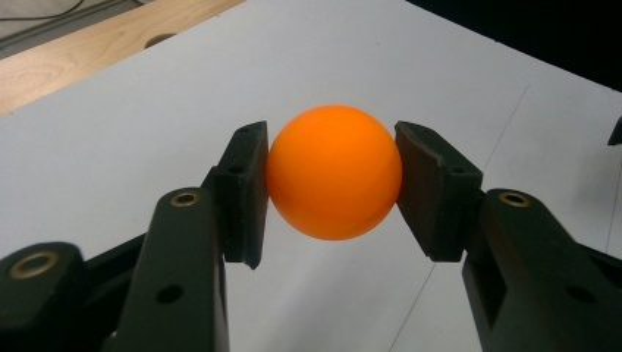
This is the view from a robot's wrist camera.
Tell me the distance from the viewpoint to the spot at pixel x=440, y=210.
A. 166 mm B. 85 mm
B
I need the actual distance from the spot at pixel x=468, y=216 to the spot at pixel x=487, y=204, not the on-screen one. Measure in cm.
0.9 cm
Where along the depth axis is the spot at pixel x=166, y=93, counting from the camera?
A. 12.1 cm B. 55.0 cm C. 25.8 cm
C
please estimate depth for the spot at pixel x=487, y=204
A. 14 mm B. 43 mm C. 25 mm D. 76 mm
D
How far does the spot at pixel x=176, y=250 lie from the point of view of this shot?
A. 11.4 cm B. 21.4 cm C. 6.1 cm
C
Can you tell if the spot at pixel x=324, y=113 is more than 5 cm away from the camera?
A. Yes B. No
A
